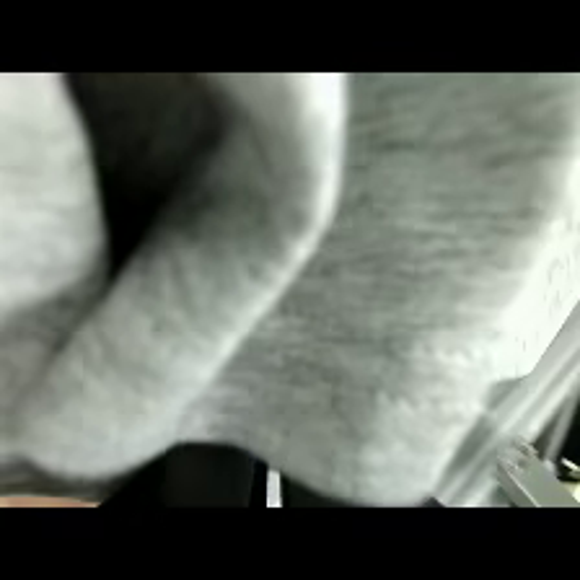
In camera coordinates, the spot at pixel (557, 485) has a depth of 16 inches.
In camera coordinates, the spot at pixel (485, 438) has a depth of 17 inches.
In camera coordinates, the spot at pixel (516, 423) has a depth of 18 inches.
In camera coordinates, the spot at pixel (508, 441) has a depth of 17 inches.
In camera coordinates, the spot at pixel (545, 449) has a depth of 20 inches.
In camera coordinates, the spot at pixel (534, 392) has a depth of 18 inches.
